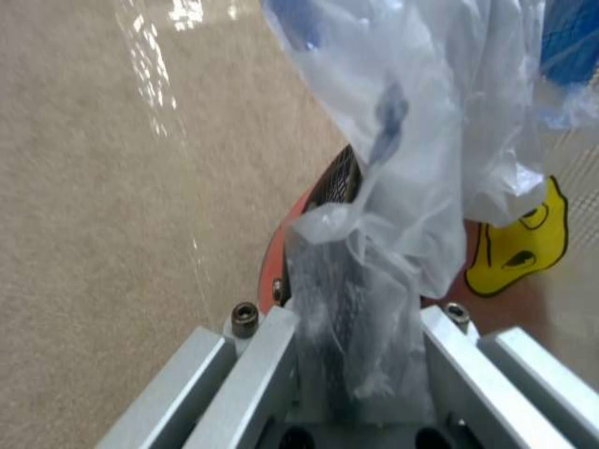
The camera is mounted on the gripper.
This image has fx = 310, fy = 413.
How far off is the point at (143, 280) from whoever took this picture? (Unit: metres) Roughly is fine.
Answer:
about 0.37 metres
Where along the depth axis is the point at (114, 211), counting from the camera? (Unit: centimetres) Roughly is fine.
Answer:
about 39 centimetres
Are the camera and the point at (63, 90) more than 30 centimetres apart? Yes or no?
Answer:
yes
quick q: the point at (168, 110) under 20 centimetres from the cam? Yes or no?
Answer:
no
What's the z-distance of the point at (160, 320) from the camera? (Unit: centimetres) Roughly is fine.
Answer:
about 37 centimetres
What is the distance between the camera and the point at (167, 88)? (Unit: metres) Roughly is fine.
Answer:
about 0.46 metres
